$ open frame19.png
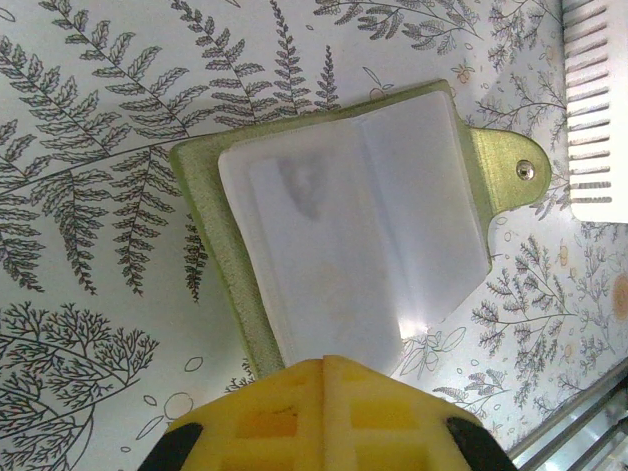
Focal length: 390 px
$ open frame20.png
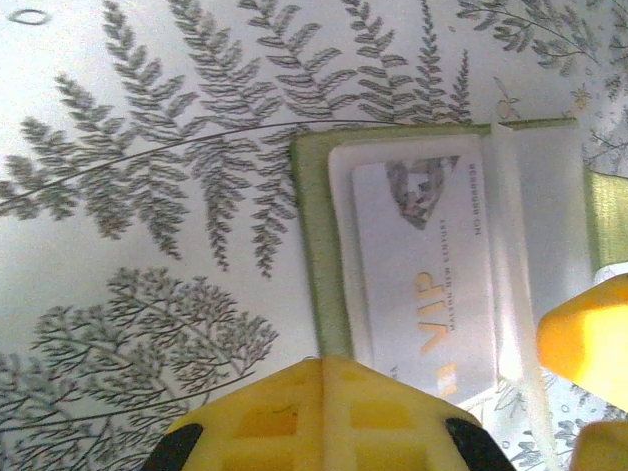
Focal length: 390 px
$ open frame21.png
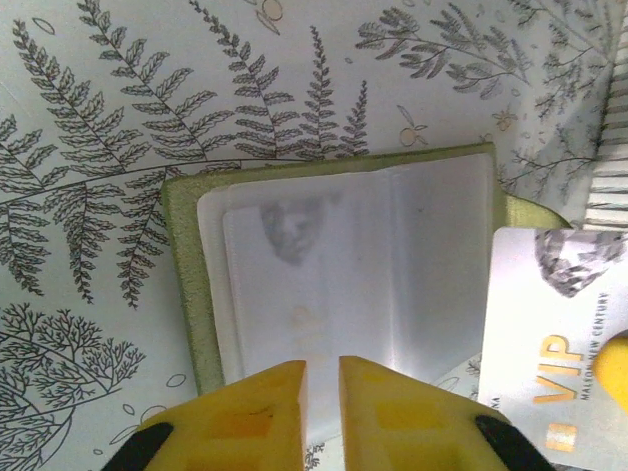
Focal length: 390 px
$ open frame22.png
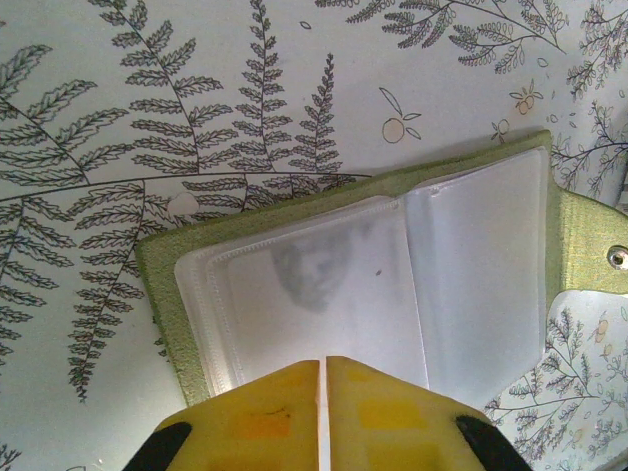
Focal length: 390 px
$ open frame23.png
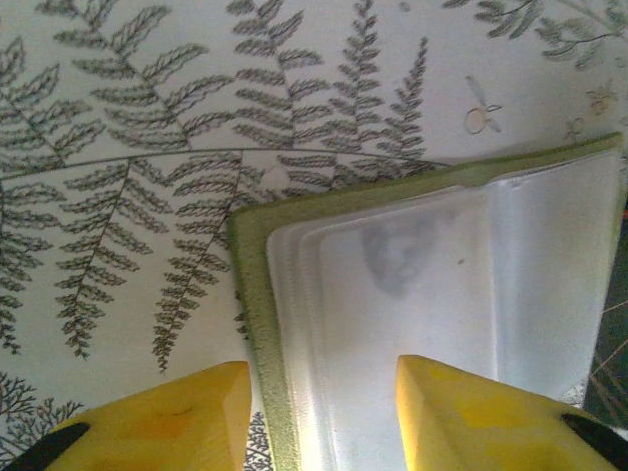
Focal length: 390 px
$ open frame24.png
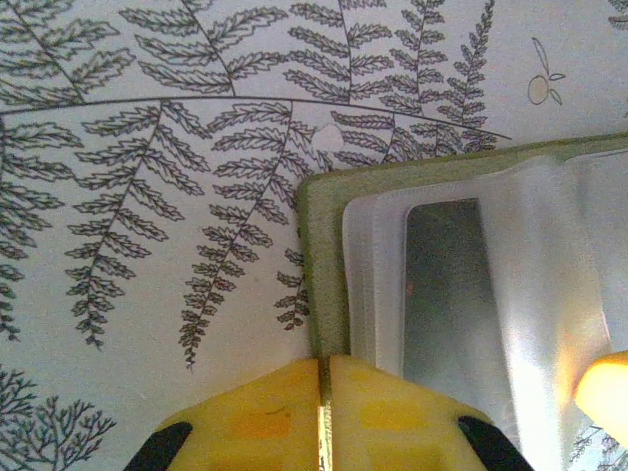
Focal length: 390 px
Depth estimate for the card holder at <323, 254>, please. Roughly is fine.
3 inches
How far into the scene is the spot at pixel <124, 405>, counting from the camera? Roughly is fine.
3 inches
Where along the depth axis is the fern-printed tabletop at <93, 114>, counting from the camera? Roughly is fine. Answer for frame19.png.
4 inches
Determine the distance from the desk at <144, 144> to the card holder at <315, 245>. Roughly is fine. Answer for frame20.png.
2 inches
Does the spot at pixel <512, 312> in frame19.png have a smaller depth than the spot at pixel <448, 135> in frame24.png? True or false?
false
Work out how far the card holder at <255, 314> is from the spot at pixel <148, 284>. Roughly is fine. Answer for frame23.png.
1 inch
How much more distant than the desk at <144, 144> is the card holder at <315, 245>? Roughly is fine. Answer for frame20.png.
1 inch
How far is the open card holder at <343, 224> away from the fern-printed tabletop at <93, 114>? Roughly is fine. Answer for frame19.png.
3 inches
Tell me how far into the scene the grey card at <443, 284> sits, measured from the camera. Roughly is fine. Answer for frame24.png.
4 inches
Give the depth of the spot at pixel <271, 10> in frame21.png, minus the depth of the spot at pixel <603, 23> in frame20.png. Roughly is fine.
-3 inches
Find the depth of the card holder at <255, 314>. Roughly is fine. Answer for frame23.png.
4 inches
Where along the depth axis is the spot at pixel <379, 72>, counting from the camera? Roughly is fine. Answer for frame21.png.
6 inches
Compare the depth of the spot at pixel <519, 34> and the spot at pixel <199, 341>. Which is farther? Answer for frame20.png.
the spot at pixel <519, 34>
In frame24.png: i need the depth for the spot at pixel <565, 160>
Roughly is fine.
4 inches
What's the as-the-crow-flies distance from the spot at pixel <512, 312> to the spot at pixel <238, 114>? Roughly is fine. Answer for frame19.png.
8 inches
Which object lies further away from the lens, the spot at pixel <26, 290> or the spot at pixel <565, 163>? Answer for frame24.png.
the spot at pixel <565, 163>
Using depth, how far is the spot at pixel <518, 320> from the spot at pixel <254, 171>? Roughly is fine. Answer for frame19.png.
8 inches
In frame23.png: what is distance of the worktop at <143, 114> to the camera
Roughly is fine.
3 inches
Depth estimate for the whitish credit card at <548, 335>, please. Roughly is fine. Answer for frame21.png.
5 inches
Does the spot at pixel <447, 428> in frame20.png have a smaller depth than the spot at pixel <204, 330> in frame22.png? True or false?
true
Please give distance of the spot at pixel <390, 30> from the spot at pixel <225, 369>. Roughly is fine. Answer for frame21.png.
6 inches
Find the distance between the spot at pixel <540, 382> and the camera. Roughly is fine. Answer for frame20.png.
7 inches
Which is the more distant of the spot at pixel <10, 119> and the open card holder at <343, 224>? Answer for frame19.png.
the open card holder at <343, 224>
